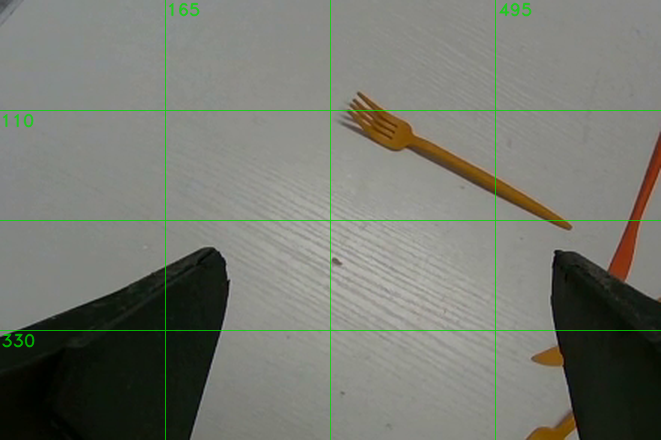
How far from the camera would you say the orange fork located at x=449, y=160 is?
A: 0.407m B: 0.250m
A: 0.407m
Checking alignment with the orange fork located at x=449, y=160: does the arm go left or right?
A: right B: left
A: right
